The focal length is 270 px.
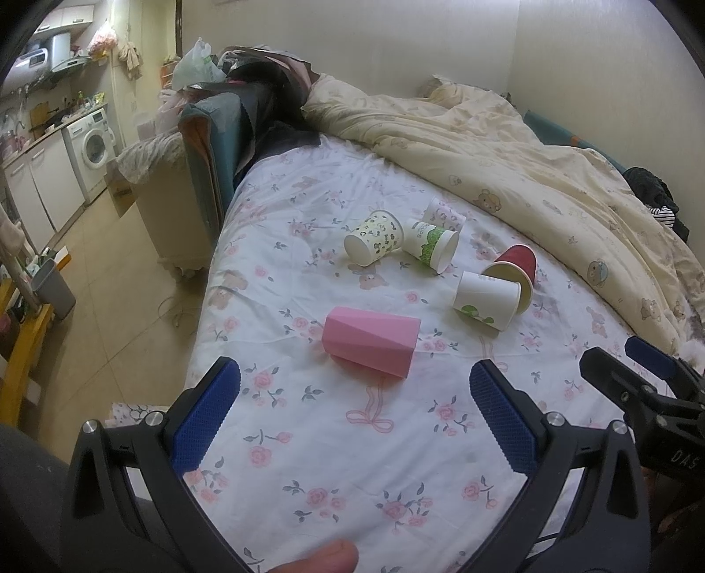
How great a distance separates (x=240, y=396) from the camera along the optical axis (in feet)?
0.79

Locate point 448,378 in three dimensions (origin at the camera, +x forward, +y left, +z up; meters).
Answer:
(0.289, -0.110, -0.112)

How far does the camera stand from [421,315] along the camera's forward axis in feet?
1.16

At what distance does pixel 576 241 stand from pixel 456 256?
27.1 centimetres

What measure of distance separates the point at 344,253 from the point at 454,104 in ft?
3.77

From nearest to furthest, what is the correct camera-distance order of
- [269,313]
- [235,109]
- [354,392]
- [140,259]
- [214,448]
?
[214,448], [354,392], [269,313], [235,109], [140,259]

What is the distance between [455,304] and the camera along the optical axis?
1.111 feet

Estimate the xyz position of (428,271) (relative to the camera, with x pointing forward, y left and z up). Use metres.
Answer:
(0.417, -0.118, 0.018)

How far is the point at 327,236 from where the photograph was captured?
17.66 inches

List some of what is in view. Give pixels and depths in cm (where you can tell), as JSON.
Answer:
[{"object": "floral bed sheet", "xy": [352, 440], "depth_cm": 22.8}, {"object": "pink faceted cup", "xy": [369, 341], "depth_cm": 26.1}, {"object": "washing machine", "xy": [90, 149]}, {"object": "grey bin", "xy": [50, 287]}, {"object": "teal chair", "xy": [211, 146], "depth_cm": 39.9}]

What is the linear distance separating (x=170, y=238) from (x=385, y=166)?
2.426ft

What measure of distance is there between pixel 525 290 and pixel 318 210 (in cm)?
37.6

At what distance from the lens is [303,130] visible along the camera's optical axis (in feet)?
2.90

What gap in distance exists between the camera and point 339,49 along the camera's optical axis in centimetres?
109.4

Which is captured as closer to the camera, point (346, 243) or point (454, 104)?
point (346, 243)

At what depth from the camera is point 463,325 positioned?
346mm

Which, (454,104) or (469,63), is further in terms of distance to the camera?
(469,63)

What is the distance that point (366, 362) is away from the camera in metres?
0.27
